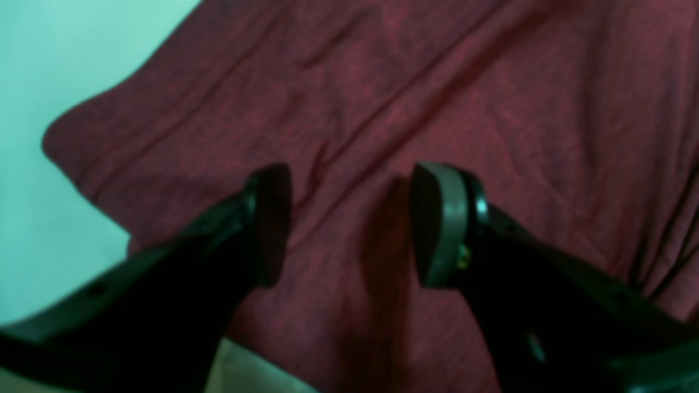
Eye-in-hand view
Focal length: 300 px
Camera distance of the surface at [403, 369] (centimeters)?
14.5 cm

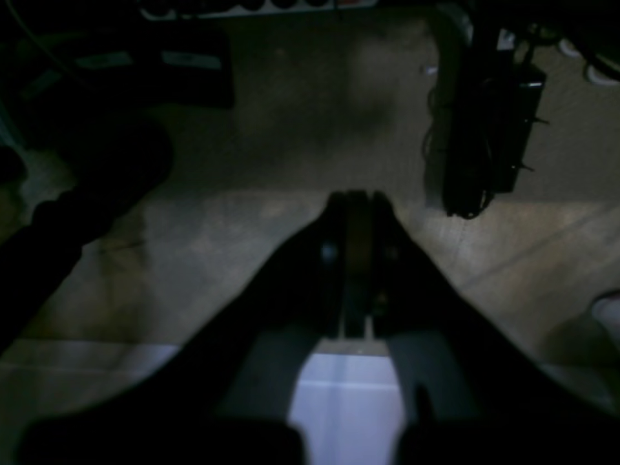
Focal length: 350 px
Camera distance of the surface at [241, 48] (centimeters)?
48.0 cm

